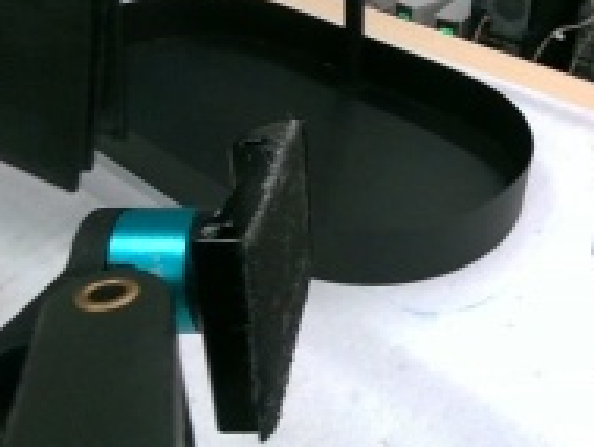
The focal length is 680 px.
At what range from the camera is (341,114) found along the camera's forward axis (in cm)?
38.9

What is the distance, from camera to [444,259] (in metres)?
0.28

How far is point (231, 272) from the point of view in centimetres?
8.3

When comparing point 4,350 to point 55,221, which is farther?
point 55,221

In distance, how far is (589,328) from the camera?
256mm

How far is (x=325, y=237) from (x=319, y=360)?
4.8cm

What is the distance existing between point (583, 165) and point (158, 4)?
0.953 ft

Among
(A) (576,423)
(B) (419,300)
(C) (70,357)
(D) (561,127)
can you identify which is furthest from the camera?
(D) (561,127)

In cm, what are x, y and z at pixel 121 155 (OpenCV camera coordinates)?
(-8.5, -3.4, 35.4)

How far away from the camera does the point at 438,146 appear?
1.180ft

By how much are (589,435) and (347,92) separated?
25.0cm

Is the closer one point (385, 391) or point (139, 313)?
point (139, 313)

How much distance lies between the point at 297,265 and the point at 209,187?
199 mm

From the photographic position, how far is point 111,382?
64 mm

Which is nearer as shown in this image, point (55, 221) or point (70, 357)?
point (70, 357)

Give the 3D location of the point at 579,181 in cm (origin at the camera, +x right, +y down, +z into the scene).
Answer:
(14.5, -2.2, 33.3)

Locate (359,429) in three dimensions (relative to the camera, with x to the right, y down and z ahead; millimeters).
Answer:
(22, 69, 229)

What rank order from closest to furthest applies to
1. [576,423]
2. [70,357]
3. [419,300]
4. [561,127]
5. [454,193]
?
1. [70,357]
2. [576,423]
3. [419,300]
4. [454,193]
5. [561,127]

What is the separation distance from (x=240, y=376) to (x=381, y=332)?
0.18m

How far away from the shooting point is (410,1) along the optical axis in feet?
5.88

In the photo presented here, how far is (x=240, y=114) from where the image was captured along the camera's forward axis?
39.2cm

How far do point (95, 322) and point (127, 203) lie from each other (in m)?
0.28

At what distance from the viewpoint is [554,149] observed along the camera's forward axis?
1.170 ft
